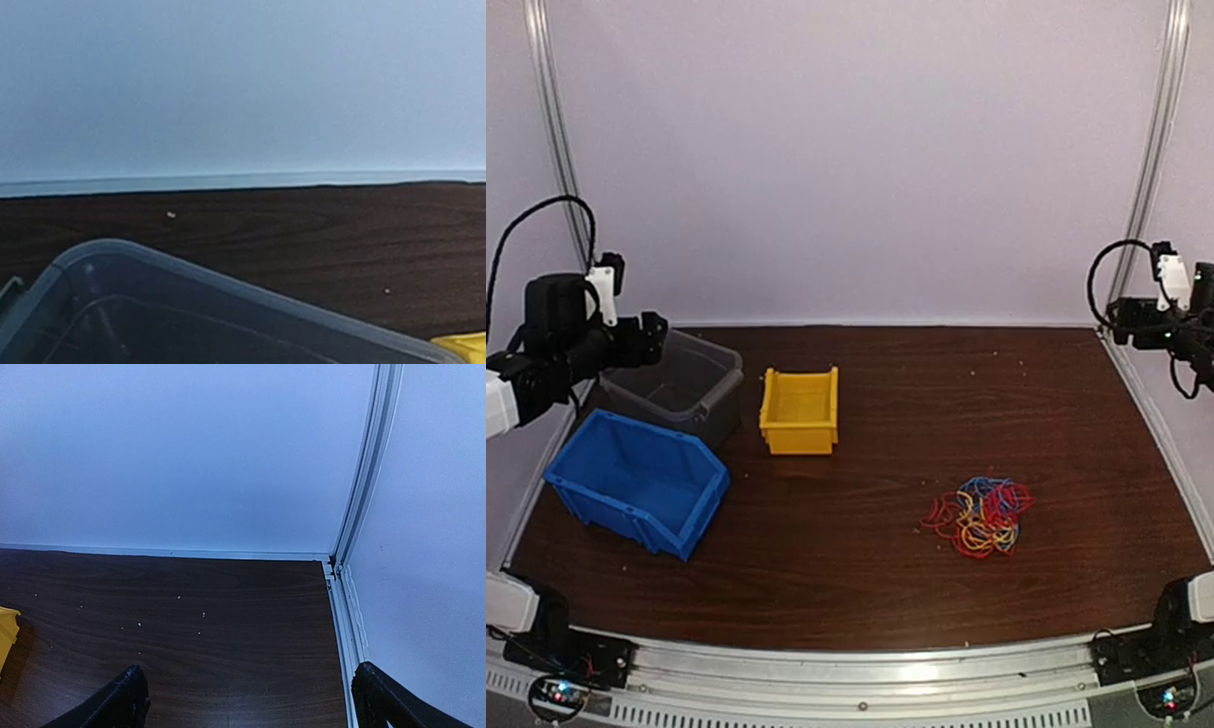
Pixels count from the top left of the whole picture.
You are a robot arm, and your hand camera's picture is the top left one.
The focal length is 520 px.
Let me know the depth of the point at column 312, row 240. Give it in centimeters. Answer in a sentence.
The point at column 312, row 240 appears at a camera distance of 46.8 cm.
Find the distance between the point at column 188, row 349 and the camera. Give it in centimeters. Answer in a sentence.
The distance between the lens and the point at column 188, row 349 is 31.1 cm.
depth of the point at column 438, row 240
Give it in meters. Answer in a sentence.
In this image, the depth of the point at column 438, row 240 is roughly 0.473 m.
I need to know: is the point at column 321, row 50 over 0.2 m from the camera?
Yes
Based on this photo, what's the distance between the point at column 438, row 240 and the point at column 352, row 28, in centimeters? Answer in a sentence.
The Euclidean distance from the point at column 438, row 240 to the point at column 352, row 28 measures 21.2 cm.
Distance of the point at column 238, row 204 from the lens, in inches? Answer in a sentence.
Along the camera's viewing axis, the point at column 238, row 204 is 19.6 in out.
